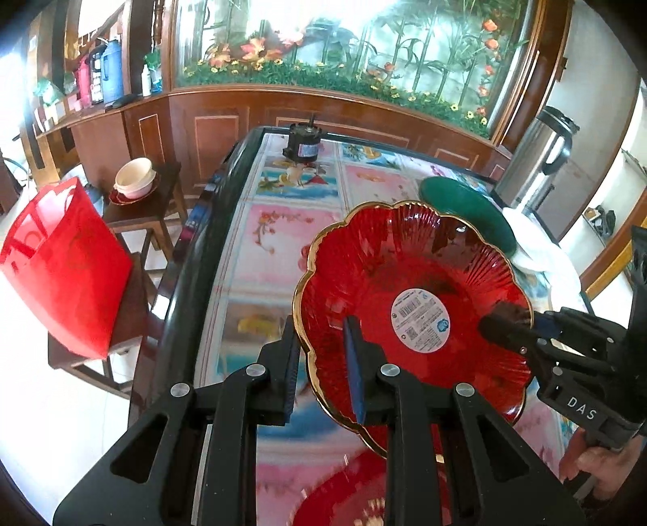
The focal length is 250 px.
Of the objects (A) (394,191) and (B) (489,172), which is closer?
(A) (394,191)

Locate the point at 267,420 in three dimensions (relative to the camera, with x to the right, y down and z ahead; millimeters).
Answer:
(-16, 48, 65)

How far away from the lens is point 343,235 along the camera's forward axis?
141 mm

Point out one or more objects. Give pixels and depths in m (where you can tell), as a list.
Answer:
- red bag (65, 263)
- black motor (303, 142): 0.380 m
- red scalloped plate (404, 259): 0.164 m
- patterned table (275, 251): 0.274 m

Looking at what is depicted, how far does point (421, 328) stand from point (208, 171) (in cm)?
134.5

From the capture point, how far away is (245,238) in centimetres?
27.7

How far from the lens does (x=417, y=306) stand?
0.148 meters

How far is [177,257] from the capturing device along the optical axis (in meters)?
0.242

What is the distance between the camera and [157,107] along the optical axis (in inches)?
31.57

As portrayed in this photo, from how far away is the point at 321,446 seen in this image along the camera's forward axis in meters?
0.157

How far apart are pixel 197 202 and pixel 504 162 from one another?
5.192ft

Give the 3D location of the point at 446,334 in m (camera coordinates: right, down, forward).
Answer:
(0.081, 0.045, 0.142)

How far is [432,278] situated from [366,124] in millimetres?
1114

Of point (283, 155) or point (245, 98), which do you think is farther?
point (245, 98)

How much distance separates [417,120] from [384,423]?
1.293m

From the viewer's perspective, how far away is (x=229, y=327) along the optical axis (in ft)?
0.685

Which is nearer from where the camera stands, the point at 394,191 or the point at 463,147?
the point at 394,191

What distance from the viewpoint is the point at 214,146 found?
1.067 meters
